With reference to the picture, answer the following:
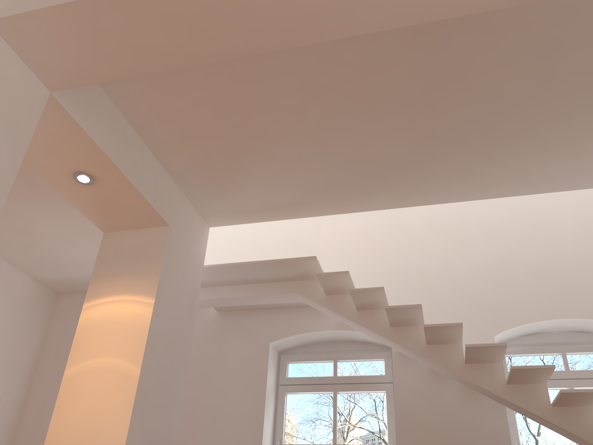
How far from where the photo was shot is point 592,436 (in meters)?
3.80

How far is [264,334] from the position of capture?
5635 mm

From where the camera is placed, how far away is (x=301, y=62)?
3241 mm

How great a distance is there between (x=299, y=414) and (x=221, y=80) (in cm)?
525

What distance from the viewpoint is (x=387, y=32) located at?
119 inches

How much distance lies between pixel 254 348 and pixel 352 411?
2230mm

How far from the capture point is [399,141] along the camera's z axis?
384 cm

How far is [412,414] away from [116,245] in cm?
309

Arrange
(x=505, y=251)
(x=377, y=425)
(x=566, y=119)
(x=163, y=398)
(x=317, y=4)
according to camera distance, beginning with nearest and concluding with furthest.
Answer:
1. (x=317, y=4)
2. (x=566, y=119)
3. (x=163, y=398)
4. (x=505, y=251)
5. (x=377, y=425)

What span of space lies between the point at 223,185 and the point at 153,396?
1777 mm

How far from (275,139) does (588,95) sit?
215 centimetres

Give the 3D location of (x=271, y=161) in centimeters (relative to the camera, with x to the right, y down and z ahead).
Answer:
(-20, -49, 411)

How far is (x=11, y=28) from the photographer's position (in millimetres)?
2633

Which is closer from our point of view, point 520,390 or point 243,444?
point 520,390

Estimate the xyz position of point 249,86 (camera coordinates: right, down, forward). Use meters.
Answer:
(-0.31, -0.91, 3.44)

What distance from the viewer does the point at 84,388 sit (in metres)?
3.67

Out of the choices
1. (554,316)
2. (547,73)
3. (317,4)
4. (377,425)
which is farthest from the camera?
(377,425)

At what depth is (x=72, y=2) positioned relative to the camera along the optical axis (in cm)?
249

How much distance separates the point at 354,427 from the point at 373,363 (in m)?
0.91

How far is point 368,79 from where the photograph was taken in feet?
11.0

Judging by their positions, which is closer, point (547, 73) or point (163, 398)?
point (547, 73)

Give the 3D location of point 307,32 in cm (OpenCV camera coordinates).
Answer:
(5, -95, 257)

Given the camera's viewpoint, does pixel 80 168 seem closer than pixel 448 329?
Yes
